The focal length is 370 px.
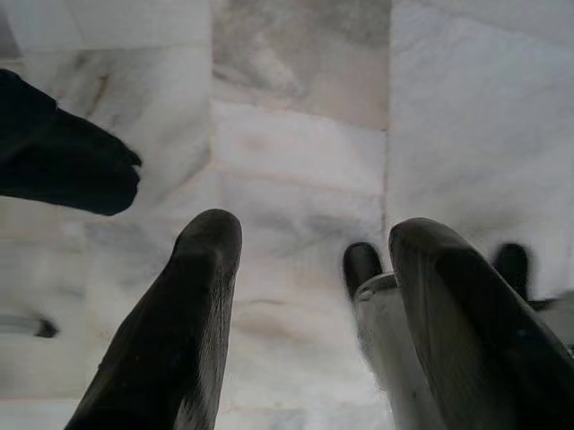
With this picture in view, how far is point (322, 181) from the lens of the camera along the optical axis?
2.093ft

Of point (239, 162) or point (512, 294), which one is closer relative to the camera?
point (512, 294)

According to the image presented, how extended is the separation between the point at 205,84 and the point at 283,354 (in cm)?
50.1

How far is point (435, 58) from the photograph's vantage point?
0.624m

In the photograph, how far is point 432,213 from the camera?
24.81 inches

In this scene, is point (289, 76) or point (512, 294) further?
point (289, 76)

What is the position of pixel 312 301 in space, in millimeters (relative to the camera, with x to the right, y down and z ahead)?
(39, 152, 645)

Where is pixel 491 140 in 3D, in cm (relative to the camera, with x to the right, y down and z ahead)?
(34.7, -13.0, 62.4)

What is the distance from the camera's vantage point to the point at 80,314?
2.213 feet

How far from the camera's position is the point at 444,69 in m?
0.624

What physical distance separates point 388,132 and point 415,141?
1.93 inches

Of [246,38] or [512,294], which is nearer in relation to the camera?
[512,294]

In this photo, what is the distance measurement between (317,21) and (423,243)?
2.126 ft

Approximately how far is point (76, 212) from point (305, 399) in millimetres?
538

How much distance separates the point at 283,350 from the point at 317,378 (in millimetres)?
77

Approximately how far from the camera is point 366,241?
0.638 meters

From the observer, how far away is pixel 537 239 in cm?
62.8

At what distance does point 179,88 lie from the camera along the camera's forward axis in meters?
0.647

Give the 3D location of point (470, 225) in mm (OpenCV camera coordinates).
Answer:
(312, 17, 631)

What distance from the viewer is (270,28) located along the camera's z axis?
0.636 metres

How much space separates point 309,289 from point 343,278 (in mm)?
63
